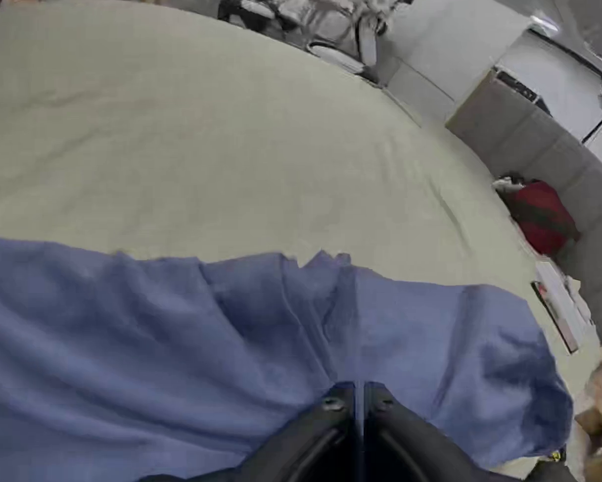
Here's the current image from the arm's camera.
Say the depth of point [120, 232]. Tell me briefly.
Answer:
The photo places point [120, 232] at a depth of 15.2cm.
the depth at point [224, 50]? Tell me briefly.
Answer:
Point [224, 50] appears at a camera distance of 47.4cm.
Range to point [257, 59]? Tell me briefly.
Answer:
Looking through the camera, point [257, 59] is about 51.3cm away.
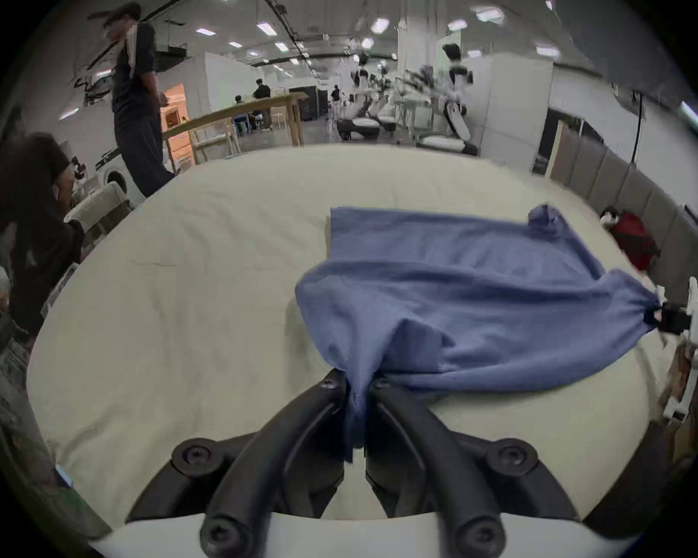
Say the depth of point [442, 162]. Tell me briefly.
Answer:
The photo places point [442, 162] at a depth of 68.9cm.
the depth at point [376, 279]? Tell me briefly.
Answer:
Point [376, 279] appears at a camera distance of 21.2cm.
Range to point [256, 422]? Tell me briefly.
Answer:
Looking through the camera, point [256, 422] is about 14.1cm away.
